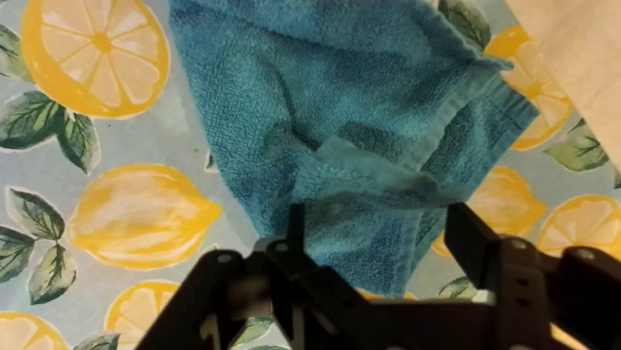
Input: Along the viewing direction, how far away is pixel (x=200, y=109), in centimeters?
Output: 19.2 cm.
Input: What is the true 3D distance from pixel (x=205, y=51) to pixel (x=547, y=309), in centimeters?
Output: 17.9 cm.
Input: Pixel (x=205, y=51): less than 40 cm from camera?
Output: Yep.
Input: How far is pixel (x=101, y=280) from pixel (x=545, y=59), in centimeters?
Output: 31.0 cm.
Input: Estimate how far from the lens pixel (x=101, y=280) is. (in centimeters)
Output: 22.3 cm.
Input: Estimate the extra distance from the camera to pixel (x=26, y=118) compared with pixel (x=547, y=309). (in centimeters)
Output: 11.7 cm.
